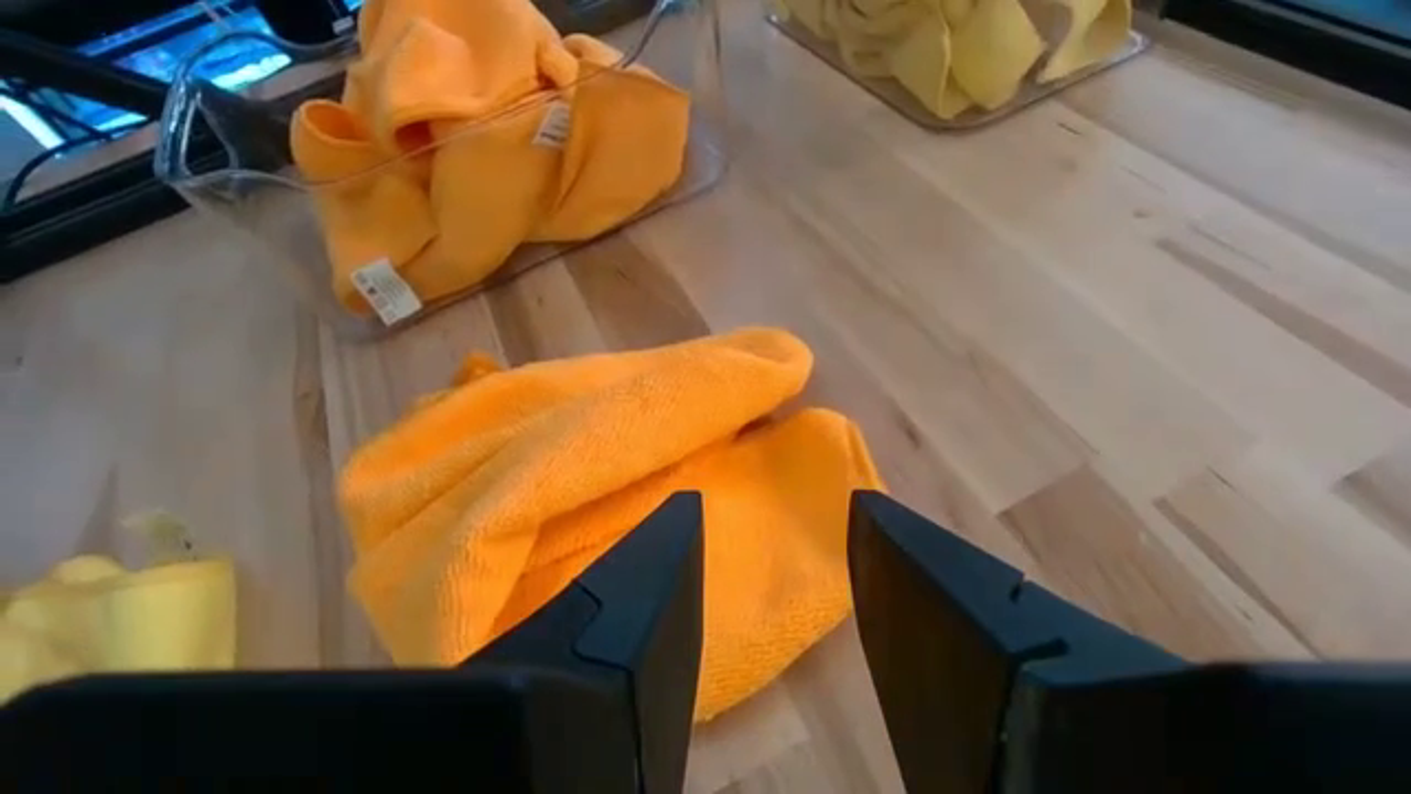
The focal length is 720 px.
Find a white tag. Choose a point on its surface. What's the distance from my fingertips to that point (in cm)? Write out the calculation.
Where the fingertips would meet: at (790, 521), depth ~ 10.9 cm
White tag: at (389, 294), depth ~ 35.0 cm
Ahead = object depth - fingertip depth = 35.0 - 10.9 = 24.1 cm
Right of the fingertips ~ -17.4 cm
Down from the fingertips ~ -7.0 cm
Total distance = sqrt(ahead**2 + right**2 + down**2) = sqrt(24.1**2 + (-17.4)**2 + (-7.0)**2) = 30.5 cm
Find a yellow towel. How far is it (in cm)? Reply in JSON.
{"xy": [104, 618], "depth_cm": 23.3}
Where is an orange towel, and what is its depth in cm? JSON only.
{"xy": [532, 462], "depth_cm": 22.4}
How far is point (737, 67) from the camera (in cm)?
46.8
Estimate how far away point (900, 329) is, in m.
0.301
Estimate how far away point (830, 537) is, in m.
0.229
